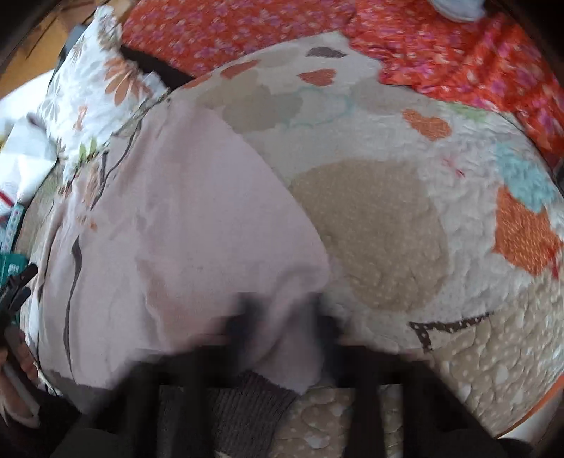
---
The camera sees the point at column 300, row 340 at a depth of 11.9 centimetres.
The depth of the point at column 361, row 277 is 12.9 centimetres.
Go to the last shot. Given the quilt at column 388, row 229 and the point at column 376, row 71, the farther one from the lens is the point at column 376, row 71.
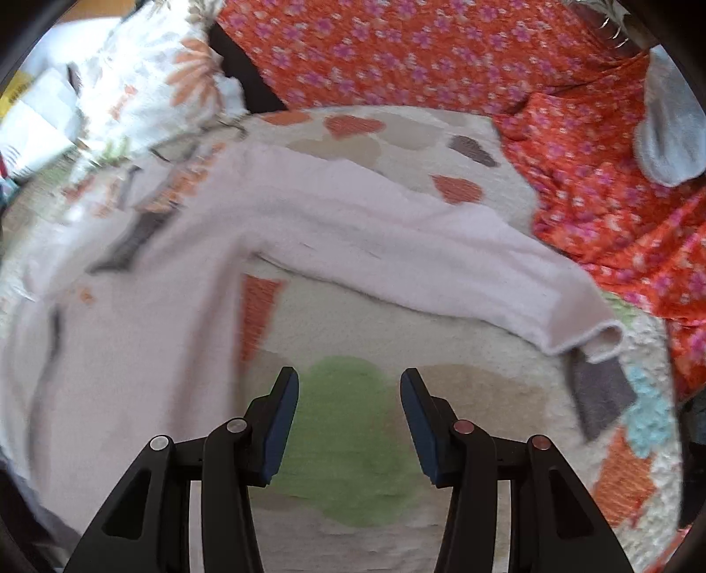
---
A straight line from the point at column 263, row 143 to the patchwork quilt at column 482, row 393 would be 35.2 centimetres long.
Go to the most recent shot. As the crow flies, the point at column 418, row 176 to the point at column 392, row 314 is 16.6 centimetres.
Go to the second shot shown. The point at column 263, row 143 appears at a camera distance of 28.9 centimetres.
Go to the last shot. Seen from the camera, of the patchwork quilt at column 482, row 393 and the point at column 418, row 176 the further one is the point at column 418, row 176.
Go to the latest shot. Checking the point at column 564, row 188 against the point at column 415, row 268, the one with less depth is the point at column 415, row 268.
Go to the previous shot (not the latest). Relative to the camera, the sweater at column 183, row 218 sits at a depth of 18.0 centimetres.
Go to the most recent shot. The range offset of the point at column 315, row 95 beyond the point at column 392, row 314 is 21.0 centimetres.
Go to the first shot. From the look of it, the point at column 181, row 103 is 30.7 centimetres from the camera.
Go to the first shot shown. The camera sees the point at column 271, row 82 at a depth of 25.5 centimetres.
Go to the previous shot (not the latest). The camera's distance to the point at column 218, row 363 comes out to 7.2 centimetres.
